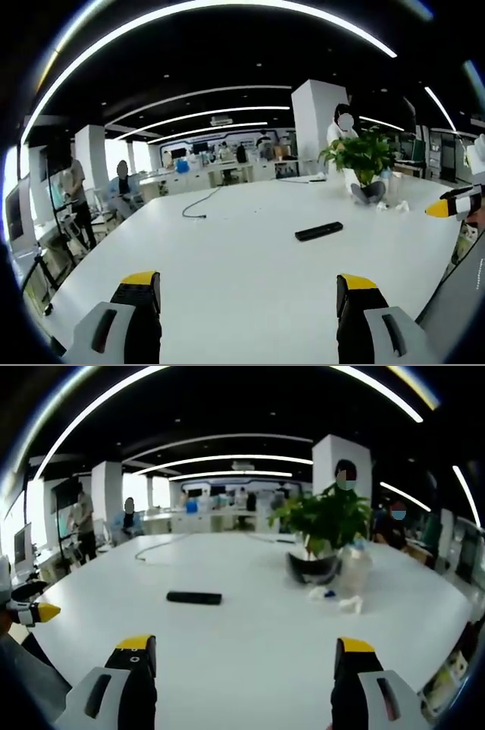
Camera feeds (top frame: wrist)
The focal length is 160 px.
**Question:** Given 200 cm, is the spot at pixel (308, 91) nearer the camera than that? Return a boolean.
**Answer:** false

